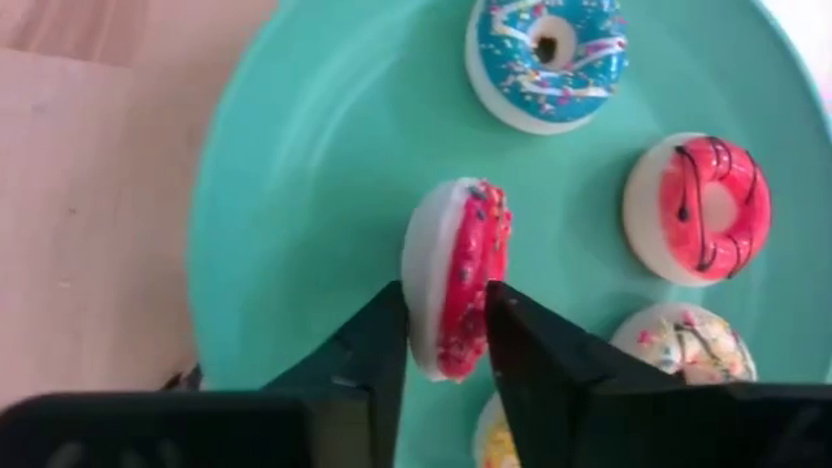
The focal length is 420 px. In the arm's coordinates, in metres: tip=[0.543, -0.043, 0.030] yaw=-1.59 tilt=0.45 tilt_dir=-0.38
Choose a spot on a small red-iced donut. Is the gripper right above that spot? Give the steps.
Small red-iced donut: pixel (456, 273)
Spot straight below the gripper: (454, 303)
Offset right in the image ≈ -0.004 m
Offset up in the image ≈ 0.008 m
Image right, in the arm's axes = (cos(yaw), sin(yaw)) = (cos(-1.59), sin(-1.59)) = (-0.019, -1.000)
Image up, in the arm's axes = (-sin(yaw), cos(yaw)) = (1.000, -0.019)
Move = offset right * image right + offset up * image up = -0.004 * (-0.019, -1.000) + 0.008 * (1.000, -0.019) = (0.008, 0.004) m
New position = tip + move = (0.543, -0.043) + (0.008, 0.004) = (0.551, -0.039) m
Length of the move = sqrt(0.008^2 + 0.004^2) = 0.009 m
Lined up (within 0.02 m)? 0.009 < 0.02, so yes
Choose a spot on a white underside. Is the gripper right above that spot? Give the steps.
White underside: pixel (419, 281)
Spot straight below the gripper: (454, 303)
Offset right in the image ≈ -0.012 m
Offset up in the image ≈ 0.006 m
Image right, in the arm's axes = (cos(yaw), sin(yaw)) = (cos(-1.59), sin(-1.59)) = (-0.019, -1.000)
Image up, in the arm's axes = (-sin(yaw), cos(yaw)) = (1.000, -0.019)
Move = offset right * image right + offset up * image up = -0.012 * (-0.019, -1.000) + 0.006 * (1.000, -0.019) = (0.006, 0.012) m
New position = tip + move = (0.543, -0.043) + (0.006, 0.012) = (0.549, -0.031) m
Length of the move = sqrt(0.006^2 + 0.012^2) = 0.013 m
Lined up (within 0.02 m)? 0.013 < 0.02, so yes
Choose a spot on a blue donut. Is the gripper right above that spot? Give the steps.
Blue donut: pixel (546, 53)
Spot straight below the gripper: (454, 303)
Offset right in the image ≈ 0.028 m
Offset up in the image ≈ 0.069 m
Image right, in the arm's axes = (cos(yaw), sin(yaw)) = (cos(-1.59), sin(-1.59)) = (-0.019, -1.000)
Image up, in the arm's axes = (-sin(yaw), cos(yaw)) = (1.000, -0.019)
Move = offset right * image right + offset up * image up = 0.028 * (-0.019, -1.000) + 0.069 * (1.000, -0.019) = (0.068, -0.029) m
New position = tip + move = (0.543, -0.043) + (0.068, -0.029) = (0.611, -0.072) m
Length of the move = sqrt(0.068^2 + (-0.029)^2) = 0.074 m
Lined up (within 0.02 m)? 0.074 >= 0.02, so no
